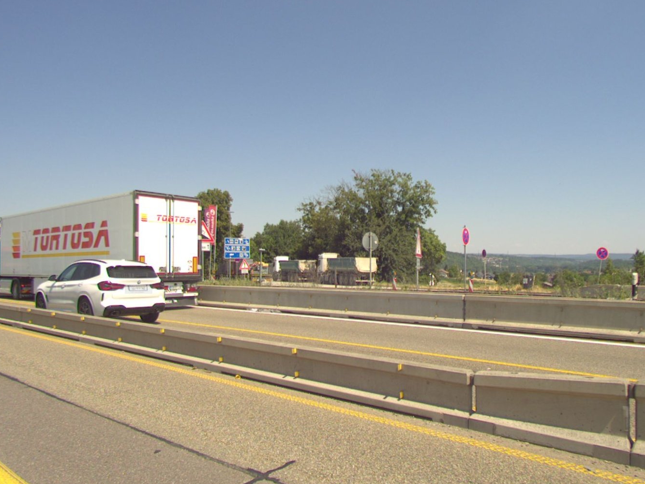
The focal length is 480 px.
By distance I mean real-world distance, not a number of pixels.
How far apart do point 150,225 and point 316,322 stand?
634cm

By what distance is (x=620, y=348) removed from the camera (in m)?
9.08

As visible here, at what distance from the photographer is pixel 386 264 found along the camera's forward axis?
58.3m

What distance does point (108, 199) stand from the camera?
1761cm

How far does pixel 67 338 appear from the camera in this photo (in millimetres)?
10090

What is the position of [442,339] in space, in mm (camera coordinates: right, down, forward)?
(2690, 2123, 10630)

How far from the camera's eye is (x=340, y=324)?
13643 millimetres

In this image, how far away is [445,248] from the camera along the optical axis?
216 ft

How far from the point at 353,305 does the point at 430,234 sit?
56004 mm

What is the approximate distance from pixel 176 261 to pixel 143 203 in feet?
7.01

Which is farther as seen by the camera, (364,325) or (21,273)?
(21,273)

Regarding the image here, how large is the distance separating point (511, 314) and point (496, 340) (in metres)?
0.93

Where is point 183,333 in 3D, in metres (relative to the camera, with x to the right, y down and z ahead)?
(-3.31, 2.14, 11.68)

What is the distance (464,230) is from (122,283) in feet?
36.0

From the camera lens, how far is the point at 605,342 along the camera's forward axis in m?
9.82

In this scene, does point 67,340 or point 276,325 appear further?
point 276,325

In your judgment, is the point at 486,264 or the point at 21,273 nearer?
the point at 21,273

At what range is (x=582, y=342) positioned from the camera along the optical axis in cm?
1003

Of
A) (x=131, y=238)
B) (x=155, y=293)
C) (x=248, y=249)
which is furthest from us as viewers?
(x=248, y=249)

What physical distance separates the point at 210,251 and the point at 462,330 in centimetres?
985

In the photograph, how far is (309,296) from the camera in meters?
15.2

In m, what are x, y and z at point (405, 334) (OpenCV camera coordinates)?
(2.02, 2.17, 11.55)

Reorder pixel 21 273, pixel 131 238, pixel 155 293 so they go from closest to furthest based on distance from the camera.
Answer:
1. pixel 155 293
2. pixel 131 238
3. pixel 21 273
